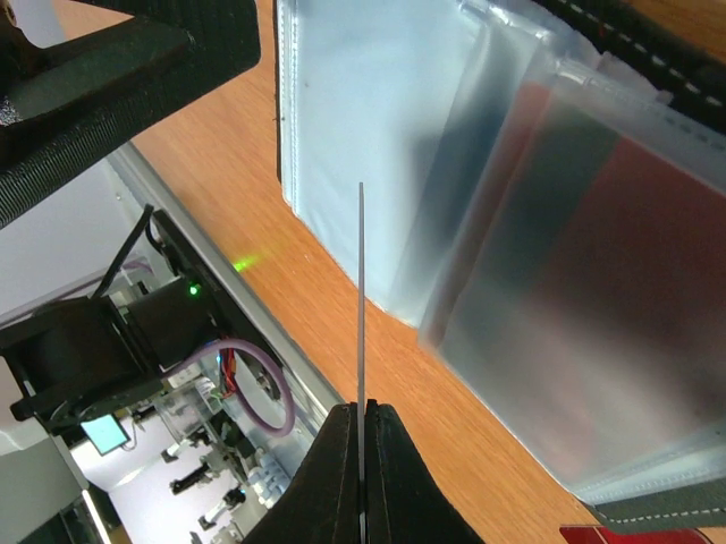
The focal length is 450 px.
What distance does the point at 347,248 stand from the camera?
0.481ft

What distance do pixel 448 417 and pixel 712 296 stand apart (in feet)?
0.39

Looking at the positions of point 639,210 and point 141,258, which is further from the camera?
point 141,258

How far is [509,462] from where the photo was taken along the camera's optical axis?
149mm

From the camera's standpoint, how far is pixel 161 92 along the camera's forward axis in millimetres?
97

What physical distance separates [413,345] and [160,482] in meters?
3.98

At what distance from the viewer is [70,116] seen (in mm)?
94

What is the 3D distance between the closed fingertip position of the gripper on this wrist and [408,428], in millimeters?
118

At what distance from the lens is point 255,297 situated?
0.33 metres

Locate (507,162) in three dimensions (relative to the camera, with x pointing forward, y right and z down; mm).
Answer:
(78, 26, -19)

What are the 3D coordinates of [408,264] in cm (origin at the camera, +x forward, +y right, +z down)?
(12.1, 1.3, -0.1)

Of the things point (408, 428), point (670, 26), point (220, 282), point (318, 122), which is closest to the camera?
point (670, 26)

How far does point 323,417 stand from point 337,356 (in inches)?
3.82

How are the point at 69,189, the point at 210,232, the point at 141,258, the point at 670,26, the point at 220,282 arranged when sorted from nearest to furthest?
the point at 670,26 → the point at 210,232 → the point at 220,282 → the point at 69,189 → the point at 141,258

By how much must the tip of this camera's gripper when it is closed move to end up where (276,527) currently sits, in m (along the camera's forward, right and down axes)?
(-0.043, -0.010, -0.003)

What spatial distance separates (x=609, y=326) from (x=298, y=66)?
94 millimetres

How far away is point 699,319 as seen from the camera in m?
0.07

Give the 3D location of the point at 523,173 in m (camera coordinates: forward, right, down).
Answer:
(0.076, 0.028, -0.016)

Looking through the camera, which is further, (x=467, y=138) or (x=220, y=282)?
(x=220, y=282)

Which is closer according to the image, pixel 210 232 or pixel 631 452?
pixel 631 452

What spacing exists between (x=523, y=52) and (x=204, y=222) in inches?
11.25

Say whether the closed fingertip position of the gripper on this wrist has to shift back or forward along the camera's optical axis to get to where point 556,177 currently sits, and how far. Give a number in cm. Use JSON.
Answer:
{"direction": "back", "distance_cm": 2.3}

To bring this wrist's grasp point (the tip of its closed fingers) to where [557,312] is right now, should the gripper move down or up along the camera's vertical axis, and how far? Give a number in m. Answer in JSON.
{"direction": "up", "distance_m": 0.025}

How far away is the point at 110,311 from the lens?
344 millimetres

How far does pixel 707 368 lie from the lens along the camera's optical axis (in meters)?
0.07

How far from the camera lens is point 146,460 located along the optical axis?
3.64 meters

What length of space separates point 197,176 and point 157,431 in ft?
12.71
